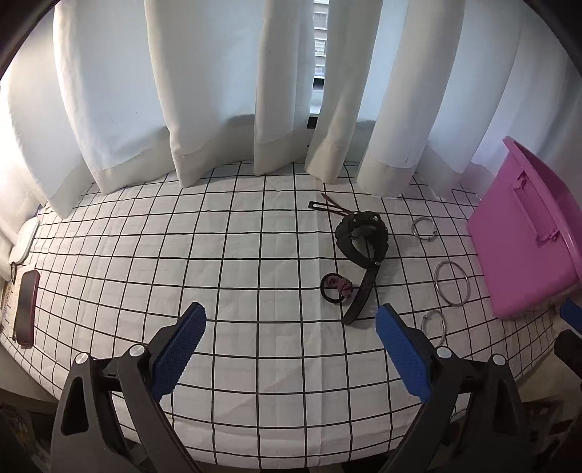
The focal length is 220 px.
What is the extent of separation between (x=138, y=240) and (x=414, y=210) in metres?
0.44

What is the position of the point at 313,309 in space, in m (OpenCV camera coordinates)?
(0.025, 0.072, 0.239)

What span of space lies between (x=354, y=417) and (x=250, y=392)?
11.2 centimetres

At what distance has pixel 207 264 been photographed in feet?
0.86

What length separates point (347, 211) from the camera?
31.2 cm

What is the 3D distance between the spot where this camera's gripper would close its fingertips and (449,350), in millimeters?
92

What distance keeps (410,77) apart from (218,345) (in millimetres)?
367

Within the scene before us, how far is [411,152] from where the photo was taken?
25.7 centimetres

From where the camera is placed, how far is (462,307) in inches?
9.37

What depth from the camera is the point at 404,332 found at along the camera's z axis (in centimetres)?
8.2

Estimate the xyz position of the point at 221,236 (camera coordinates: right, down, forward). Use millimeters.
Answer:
(-92, -10, 286)

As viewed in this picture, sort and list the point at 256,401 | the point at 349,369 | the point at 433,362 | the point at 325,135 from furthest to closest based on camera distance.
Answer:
the point at 325,135, the point at 349,369, the point at 256,401, the point at 433,362

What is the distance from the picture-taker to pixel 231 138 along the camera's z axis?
33.3 cm

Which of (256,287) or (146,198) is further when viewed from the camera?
(146,198)

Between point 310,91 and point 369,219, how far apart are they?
8.08 inches

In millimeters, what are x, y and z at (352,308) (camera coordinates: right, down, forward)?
(68, 70, 232)

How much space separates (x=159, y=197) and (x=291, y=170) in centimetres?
22.9

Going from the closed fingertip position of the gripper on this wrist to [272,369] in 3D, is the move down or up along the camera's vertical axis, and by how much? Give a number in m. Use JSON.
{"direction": "down", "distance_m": 0.093}

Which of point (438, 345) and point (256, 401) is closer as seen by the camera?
point (256, 401)

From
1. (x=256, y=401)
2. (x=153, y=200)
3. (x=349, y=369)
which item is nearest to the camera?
(x=256, y=401)

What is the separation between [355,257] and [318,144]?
0.18 metres

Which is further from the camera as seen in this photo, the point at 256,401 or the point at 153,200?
the point at 153,200

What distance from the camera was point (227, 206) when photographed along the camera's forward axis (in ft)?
1.03

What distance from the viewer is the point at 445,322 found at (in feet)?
0.75

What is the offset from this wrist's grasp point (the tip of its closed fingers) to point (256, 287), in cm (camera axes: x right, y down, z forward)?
(-3.9, 1.5, 12.0)

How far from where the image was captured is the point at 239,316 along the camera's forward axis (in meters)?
0.23

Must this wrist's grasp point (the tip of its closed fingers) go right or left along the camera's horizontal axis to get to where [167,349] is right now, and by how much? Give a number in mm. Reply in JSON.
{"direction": "left", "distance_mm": 48}
